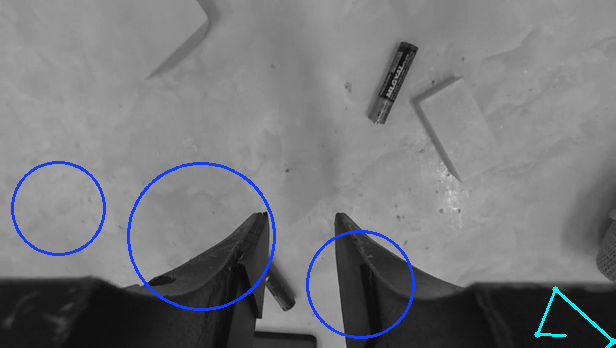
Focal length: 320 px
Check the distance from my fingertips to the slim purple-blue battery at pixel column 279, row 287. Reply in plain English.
About 8.1 cm.
